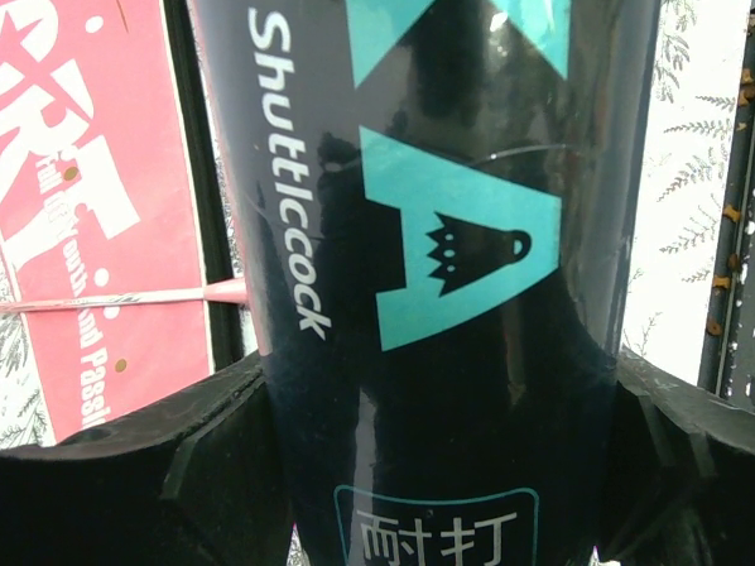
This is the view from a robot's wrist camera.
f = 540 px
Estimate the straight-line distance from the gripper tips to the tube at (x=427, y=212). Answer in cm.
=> I'd put it at 9.0 cm.
